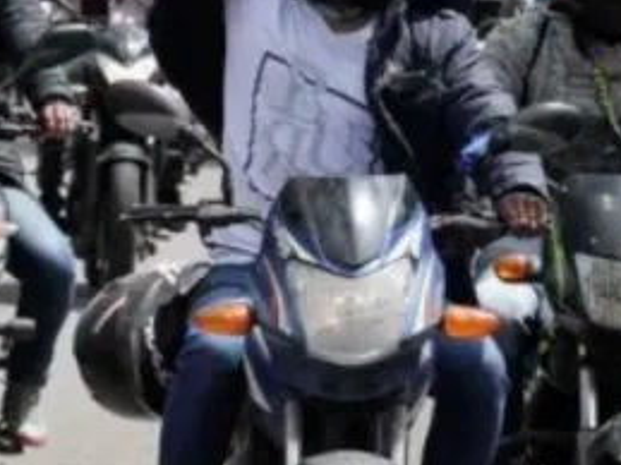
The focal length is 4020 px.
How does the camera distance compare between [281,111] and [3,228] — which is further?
[3,228]

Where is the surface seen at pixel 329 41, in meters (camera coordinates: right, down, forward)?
(0.04, -0.37, 7.78)

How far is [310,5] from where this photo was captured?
781cm

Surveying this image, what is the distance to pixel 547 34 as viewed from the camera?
9.01 metres

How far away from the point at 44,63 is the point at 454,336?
86.1 inches

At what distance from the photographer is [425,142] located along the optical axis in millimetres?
7885

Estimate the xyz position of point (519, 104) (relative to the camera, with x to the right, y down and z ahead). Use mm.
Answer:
(465, -286, 8966)

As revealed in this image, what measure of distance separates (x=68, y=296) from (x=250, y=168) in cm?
324

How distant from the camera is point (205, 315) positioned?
7.23 m

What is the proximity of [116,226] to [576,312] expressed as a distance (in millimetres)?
8858

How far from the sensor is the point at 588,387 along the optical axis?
26.2ft

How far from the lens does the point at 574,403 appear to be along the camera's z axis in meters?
8.37

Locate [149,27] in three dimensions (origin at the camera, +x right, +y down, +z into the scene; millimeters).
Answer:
(-323, -413, 8084)

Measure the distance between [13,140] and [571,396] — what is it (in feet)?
9.76

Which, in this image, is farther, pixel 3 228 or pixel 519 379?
pixel 3 228

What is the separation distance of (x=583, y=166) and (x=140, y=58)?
709cm

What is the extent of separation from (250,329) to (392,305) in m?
0.32

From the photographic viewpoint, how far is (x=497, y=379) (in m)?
7.51

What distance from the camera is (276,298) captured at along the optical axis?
23.3 ft

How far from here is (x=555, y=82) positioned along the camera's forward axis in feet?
29.4
